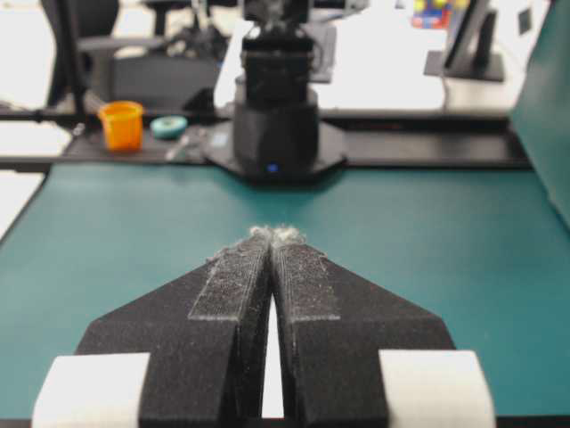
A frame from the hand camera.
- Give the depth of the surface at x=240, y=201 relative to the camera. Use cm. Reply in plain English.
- The range from the camera to the surface at x=240, y=201 is 76.0 cm.
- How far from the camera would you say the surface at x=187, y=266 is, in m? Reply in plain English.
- Relative to the camera, the surface at x=187, y=266 sits at a depth of 0.633 m.
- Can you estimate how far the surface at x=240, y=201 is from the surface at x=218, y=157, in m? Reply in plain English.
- The distance of the surface at x=218, y=157 from the surface at x=240, y=201 is about 0.096 m.
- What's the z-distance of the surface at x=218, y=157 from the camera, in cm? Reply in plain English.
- The depth of the surface at x=218, y=157 is 82.2 cm.
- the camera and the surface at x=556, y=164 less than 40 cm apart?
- no
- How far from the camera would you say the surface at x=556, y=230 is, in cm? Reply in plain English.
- The depth of the surface at x=556, y=230 is 71.7 cm.
